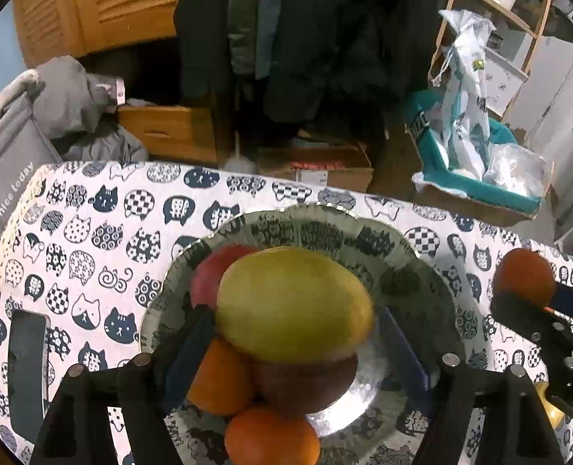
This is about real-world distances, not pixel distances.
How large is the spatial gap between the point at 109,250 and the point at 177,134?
0.528 m

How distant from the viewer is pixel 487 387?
52mm

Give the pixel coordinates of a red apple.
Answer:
(213, 273)

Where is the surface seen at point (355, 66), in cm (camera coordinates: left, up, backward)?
(-12.9, 32.0, -40.5)

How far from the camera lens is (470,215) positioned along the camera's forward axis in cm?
42.7

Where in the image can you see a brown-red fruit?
(305, 382)

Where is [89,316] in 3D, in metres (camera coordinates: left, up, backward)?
(0.204, -0.085, -0.196)

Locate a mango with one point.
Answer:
(293, 303)

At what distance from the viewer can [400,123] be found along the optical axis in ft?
1.566

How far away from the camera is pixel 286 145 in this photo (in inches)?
26.51

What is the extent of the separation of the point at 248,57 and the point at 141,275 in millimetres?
379

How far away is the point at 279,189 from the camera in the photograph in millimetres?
264

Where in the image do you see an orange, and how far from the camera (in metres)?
(272,443), 0.120 metres

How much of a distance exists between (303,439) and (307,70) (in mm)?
448

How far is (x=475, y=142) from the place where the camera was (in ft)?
1.285

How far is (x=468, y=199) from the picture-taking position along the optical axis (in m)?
0.383

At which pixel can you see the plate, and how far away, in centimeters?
(418, 282), 19.5 centimeters

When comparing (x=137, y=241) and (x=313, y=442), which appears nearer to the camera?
(x=313, y=442)

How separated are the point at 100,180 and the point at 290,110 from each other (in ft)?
1.030

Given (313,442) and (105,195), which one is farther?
(105,195)

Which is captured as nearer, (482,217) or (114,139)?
(482,217)

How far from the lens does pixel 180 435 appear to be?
15.0 centimetres
